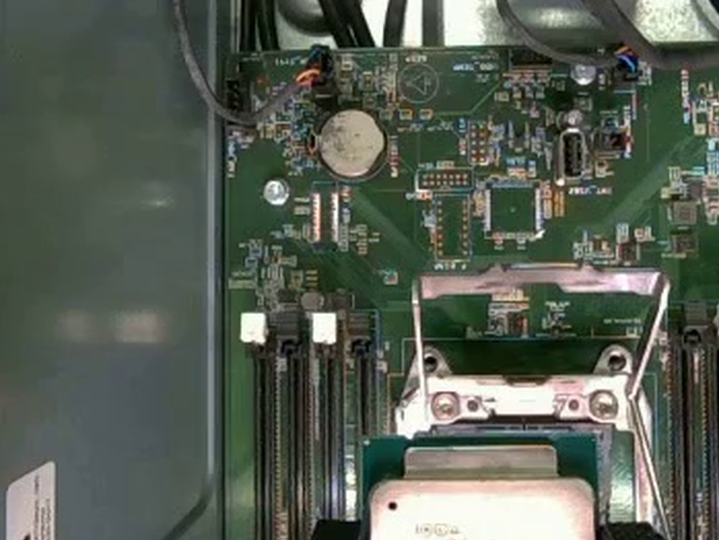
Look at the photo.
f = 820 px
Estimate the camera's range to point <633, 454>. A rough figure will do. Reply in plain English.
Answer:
Point <633, 454> appears at a camera distance of 0.24 m.
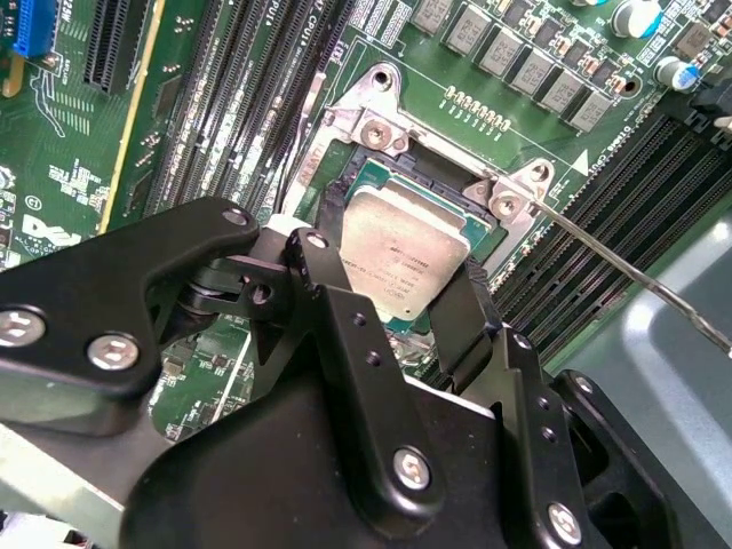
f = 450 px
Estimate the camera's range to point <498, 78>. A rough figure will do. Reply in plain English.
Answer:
Point <498, 78> appears at a camera distance of 0.12 m.
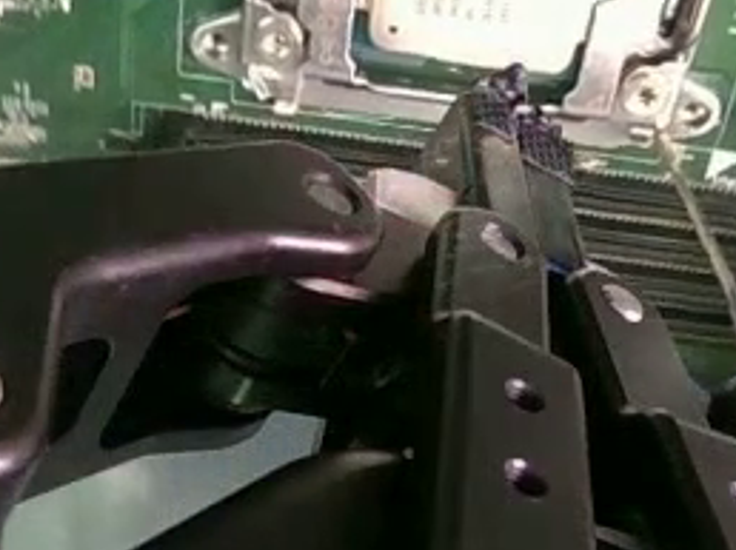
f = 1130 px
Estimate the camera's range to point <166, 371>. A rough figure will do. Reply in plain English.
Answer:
Point <166, 371> appears at a camera distance of 0.11 m.
